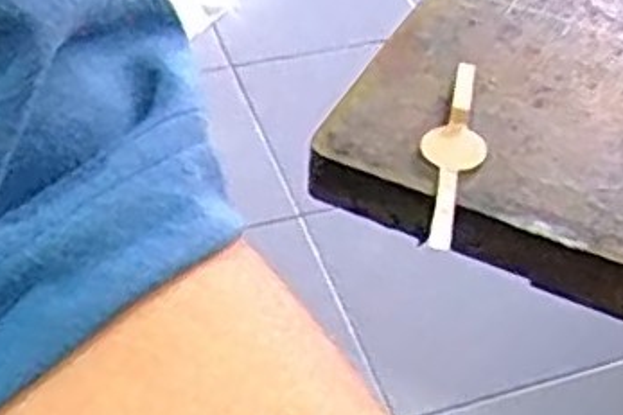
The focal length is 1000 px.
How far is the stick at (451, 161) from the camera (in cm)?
28.3
